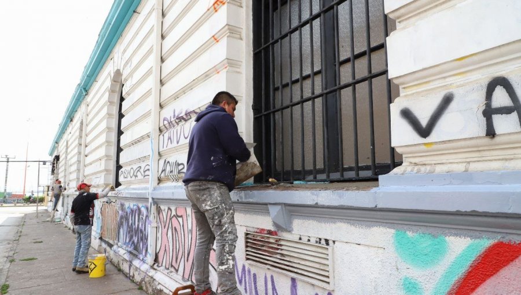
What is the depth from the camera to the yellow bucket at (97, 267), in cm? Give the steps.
Opposite edges: (97, 253), (97, 277)
True size across the view ~ 40.3 cm
Apparent size = 277 - 253 = 24 px
Focal length ~ 330 px
Depth = focal length * true size / apparent size = 330 * 40.3 / 24 = 554.1 cm
